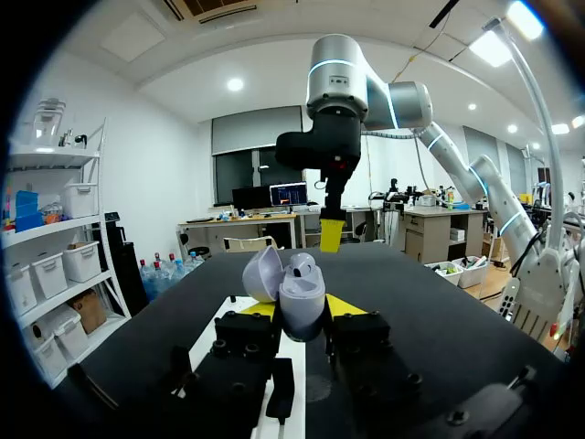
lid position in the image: x=261, y=273
